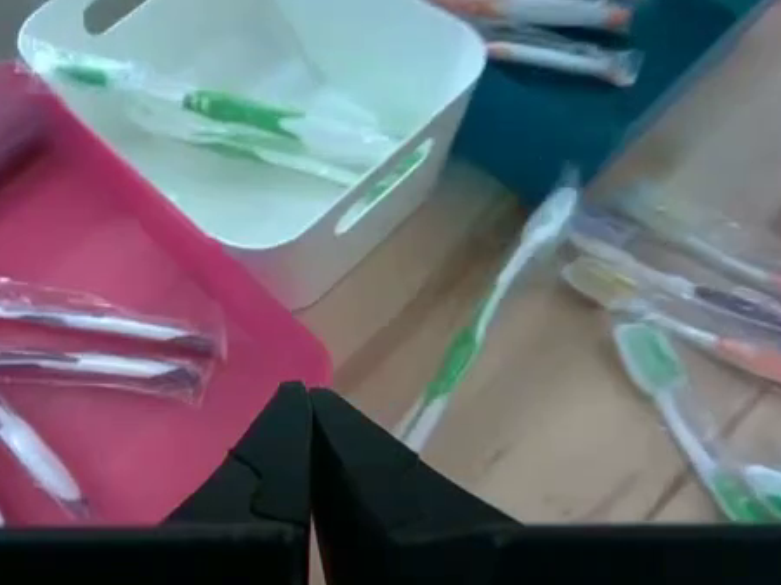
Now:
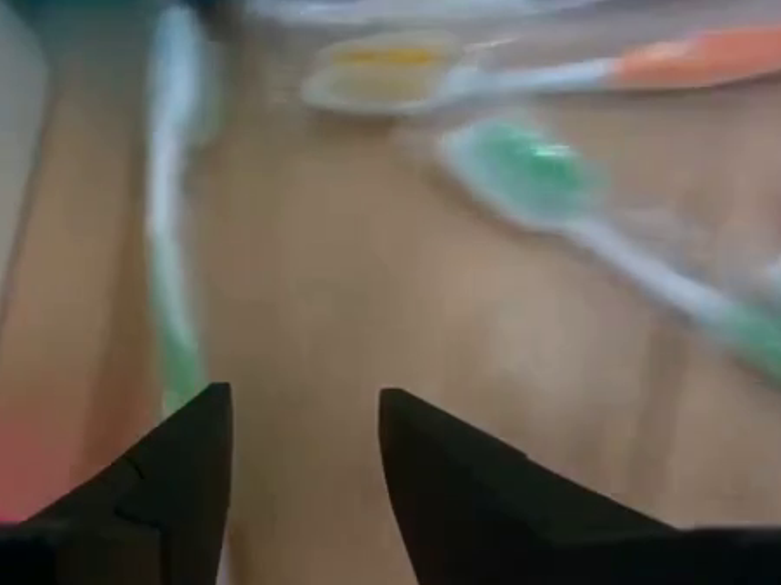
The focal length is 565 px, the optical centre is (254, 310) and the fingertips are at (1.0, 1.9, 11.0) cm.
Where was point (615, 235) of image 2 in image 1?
[676, 411]
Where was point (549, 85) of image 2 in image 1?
[681, 330]
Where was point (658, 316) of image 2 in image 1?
[680, 459]
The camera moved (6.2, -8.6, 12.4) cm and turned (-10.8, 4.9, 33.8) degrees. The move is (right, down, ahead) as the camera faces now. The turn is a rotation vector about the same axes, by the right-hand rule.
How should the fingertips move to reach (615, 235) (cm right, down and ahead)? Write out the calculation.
Match in image 1: (676, 411)
Lens distortion: small
Corrected for the turn = (676, 411) rotated by (10.8, -4.9, -33.8) degrees = (572, 78)
Disparity in y = 78 - 235 = -157 px
Pixels from centre = 78 - 310 = -232 px
Depth = (focal length · move down - pixels from centre · move ahead) / disparity = (565 · (-8.6) - (-232) · 12.4) / (-157) = (-4859 - (-2876.8)) / (-157) = -1982.2 / (-157) = 12.6 cm
Right of the camera = (x - centre x) · depth / focal length = (615 - 254) · 12.6 / 565 = 8.1 cm
Down from the camera = (y - centre y) · depth / focal length = (235 - 310) · 12.6 / 565 = -1.7 cm
From the fingertips = (right, down, depth) - fingertips = (8.1, -1.7, 12.6) - (1.0, 1.9, 11.0) = (7.1, -3.6, 1.6) cm
Is that point where the fingertips would close? no
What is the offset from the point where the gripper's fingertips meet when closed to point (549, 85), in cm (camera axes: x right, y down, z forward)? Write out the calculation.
Match in image 1: (681, 330)
Lens distortion: small
Corrected for the turn = (681, 330) rotated by (10.8, -4.9, -33.8) degrees = (541, 3)
Disparity in y = 3 - 85 = -82 px
Pixels from centre = 3 - 310 = -307 px
Depth = (focal length · move down - pixels from centre · move ahead) / disparity = (565 · (-8.6) - (-307) · 12.4) / (-82) = (-4859 - (-3806.8)) / (-82) = -1052.2 / (-82) = 12.8 cm
Right of the camera ≈ 6.8 cm
Down from the camera ≈ -5.2 cm
From the fingertips = (right, down, depth) - fingertips = (6.8, -5.2, 12.8) - (1.0, 1.9, 11.0) = (5.8, -7.1, 1.8) cm
Is that point where the fingertips would close? no
